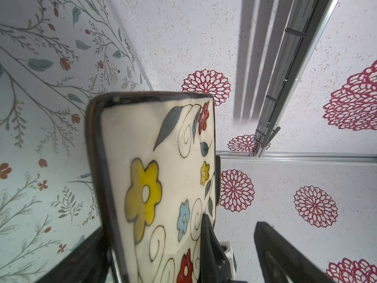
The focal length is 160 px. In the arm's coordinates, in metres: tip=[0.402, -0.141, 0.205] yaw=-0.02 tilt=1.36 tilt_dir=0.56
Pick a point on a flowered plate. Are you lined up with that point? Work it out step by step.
Flowered plate: pixel (168, 171)
Going straight down, the gripper lands at: (151, 228)
Offset right in the picture ≈ 0.017 m
Offset up in the picture ≈ 0.031 m
Picture right, in the arm's axes = (cos(yaw), sin(yaw)) = (cos(-0.02), sin(-0.02)) = (1.000, -0.020)
Picture up, in the arm's axes = (-sin(yaw), cos(yaw)) = (0.020, 1.000)
Move = offset right × picture right + offset up × picture up = 0.017 × (1.000, -0.020) + 0.031 × (0.020, 1.000) = (0.018, 0.031) m
New position = tip + move = (0.402, -0.141) + (0.018, 0.031) = (0.420, -0.110) m
Length of the move = √(0.018² + 0.031²) = 0.036 m
Lined up (within 0.02 m)? 0.036 ≥ 0.02, so no
